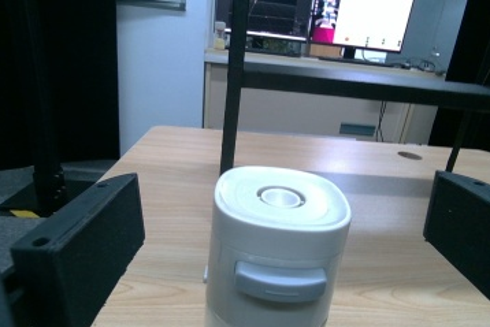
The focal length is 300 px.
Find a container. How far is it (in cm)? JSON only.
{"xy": [277, 240], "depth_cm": 10.7}
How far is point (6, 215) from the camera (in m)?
1.28
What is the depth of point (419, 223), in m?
0.39
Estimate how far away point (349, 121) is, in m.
1.78
